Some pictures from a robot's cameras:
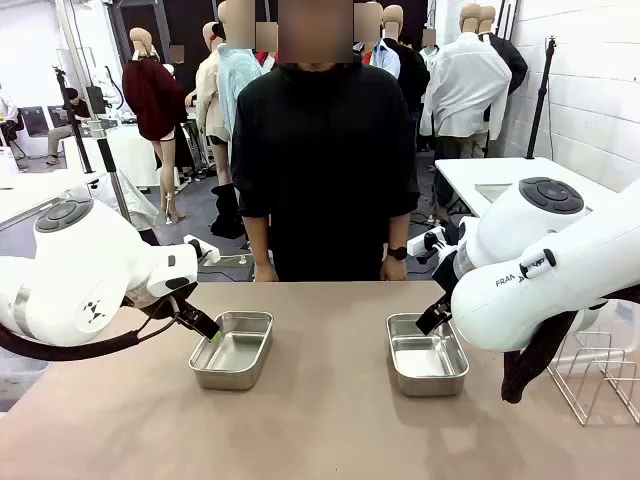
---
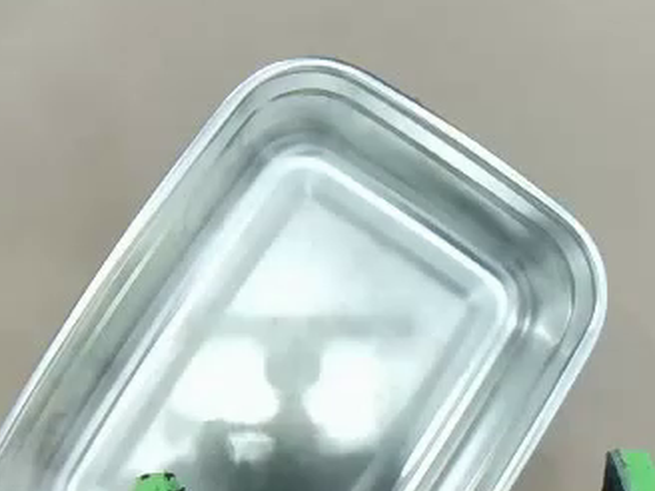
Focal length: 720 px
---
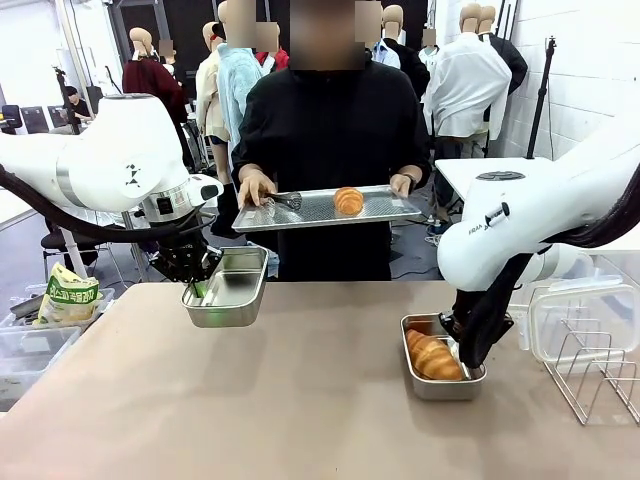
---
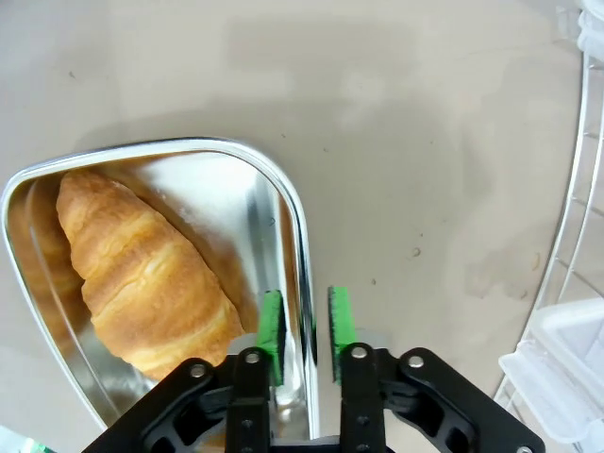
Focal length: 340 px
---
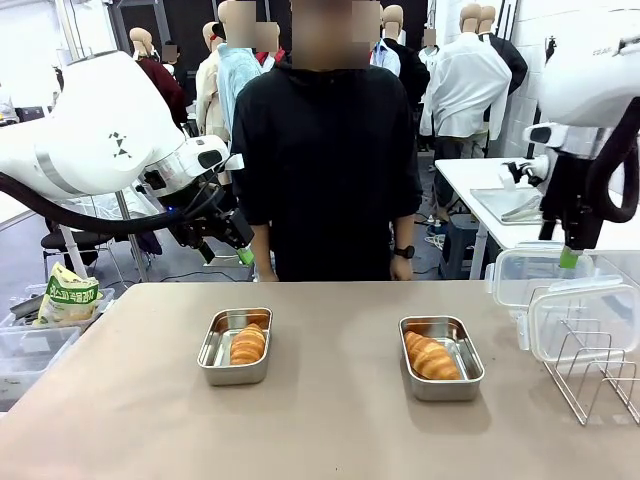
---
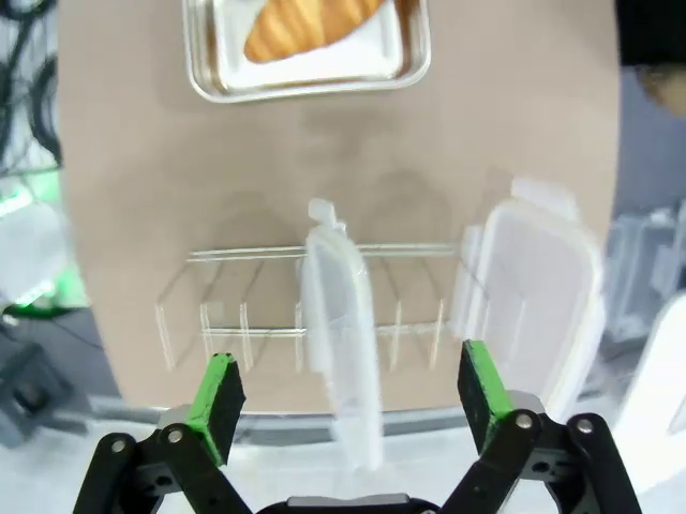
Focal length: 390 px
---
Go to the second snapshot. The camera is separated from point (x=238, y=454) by 9 inches.
